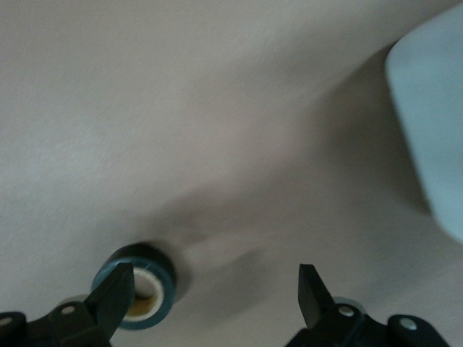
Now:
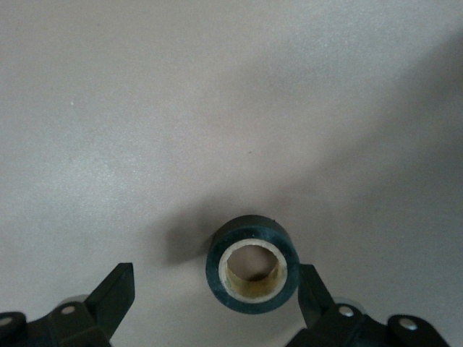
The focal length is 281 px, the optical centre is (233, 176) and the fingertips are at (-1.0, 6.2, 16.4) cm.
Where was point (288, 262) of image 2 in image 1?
[165, 293]
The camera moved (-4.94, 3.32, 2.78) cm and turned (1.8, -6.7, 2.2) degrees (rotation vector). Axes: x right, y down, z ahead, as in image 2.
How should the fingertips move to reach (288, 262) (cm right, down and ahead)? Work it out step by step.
In image 1: (165, 293)
Lens distortion: small
With the camera's turn undone = (165, 293) rotated by (-1.8, 6.7, -2.2) degrees = (203, 303)
Disparity in x = 203 - 288 = -85 px
Pixels from centre = 203 - 233 = -30 px
Depth = (focal length × move right - pixels from centre × move ahead) / disparity = (281 × (-4.94) - (-30) × 2.78) / (-85) = (-1388.14 - (-83.4)) / (-85) = -1304.74 / (-85) = 15.3 cm
Right of the camera = (x - centre x) × depth / focal length = (288 - 233) × 15.3 / 281 = 3.0 cm
Down from the camera = (y - centre y) × depth / focal length = (262 - 176) × 15.3 / 281 = 4.7 cm
Offset = (right, down, depth) - fingertips = (3.0, 4.7, 15.3) - (-1.0, 6.2, 16.4) = (4.0, -1.5, -1.1) cm
Would closing now pinch that exact spot? maybe
